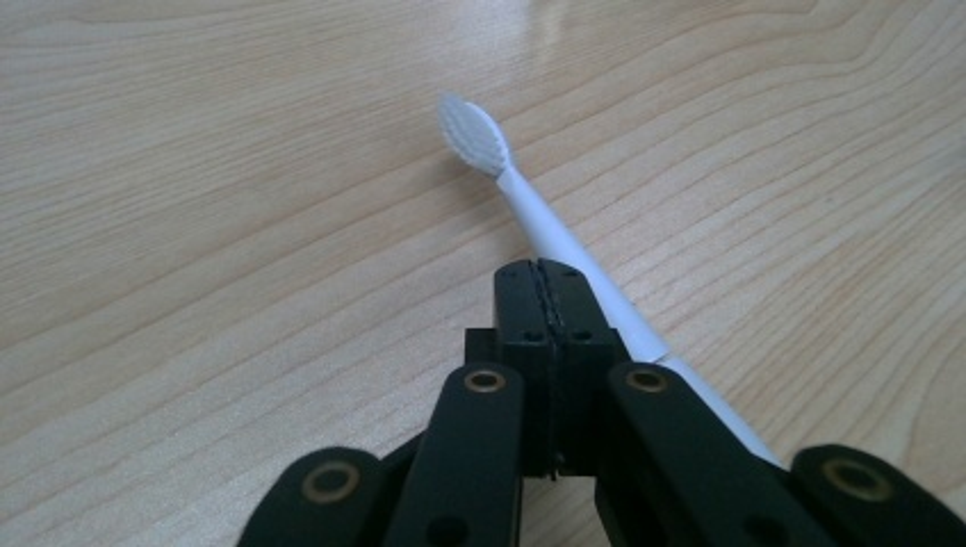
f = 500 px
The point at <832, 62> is 0 mm above the tabletop.
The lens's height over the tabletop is 114 mm.
